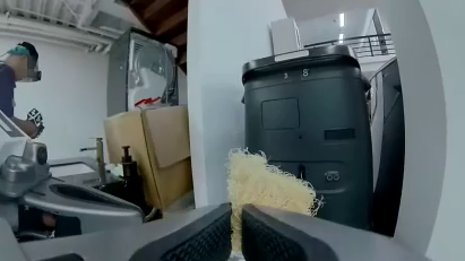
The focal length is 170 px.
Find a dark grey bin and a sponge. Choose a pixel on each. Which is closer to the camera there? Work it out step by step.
Dark grey bin: at (307, 132), depth ≈ 64.0 cm
Sponge: at (268, 185), depth ≈ 11.3 cm
Depths: 11.3 < 64.0
Answer: sponge
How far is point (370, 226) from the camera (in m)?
0.56
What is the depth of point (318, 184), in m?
0.61
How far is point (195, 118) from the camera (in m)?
0.83
